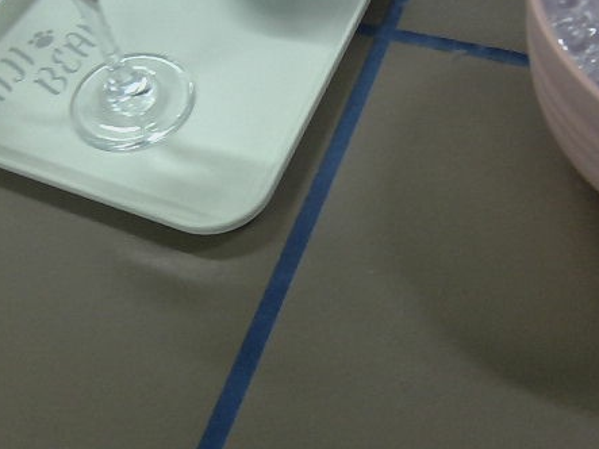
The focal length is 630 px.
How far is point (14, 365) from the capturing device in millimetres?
283

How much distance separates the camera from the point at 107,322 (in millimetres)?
289

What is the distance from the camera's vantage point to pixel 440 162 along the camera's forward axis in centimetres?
31.8

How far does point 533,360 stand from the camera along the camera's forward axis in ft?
0.865

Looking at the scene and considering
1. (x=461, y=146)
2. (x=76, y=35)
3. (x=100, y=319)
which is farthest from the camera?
(x=76, y=35)

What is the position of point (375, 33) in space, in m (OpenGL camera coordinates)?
(0.044, 0.112, -0.367)

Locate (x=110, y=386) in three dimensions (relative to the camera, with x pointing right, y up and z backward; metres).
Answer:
(-0.083, -0.071, -0.274)

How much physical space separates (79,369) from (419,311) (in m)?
0.153

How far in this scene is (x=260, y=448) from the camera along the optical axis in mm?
256

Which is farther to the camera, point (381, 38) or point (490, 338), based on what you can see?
point (381, 38)

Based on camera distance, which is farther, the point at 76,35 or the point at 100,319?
the point at 76,35

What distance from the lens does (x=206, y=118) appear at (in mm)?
344

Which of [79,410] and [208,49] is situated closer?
[79,410]

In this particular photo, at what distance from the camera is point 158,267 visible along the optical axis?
0.302m

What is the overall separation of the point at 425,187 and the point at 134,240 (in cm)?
14.6

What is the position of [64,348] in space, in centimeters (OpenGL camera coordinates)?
(-10.7, -5.6, -28.5)

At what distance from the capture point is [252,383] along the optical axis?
0.269 m

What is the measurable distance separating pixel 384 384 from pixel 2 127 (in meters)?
0.254

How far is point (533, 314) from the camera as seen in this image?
0.897ft

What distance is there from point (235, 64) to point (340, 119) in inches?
2.89

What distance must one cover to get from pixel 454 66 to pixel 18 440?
28.5 centimetres

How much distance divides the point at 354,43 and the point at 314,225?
123 mm

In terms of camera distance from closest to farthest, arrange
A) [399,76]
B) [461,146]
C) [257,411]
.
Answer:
[257,411] < [461,146] < [399,76]
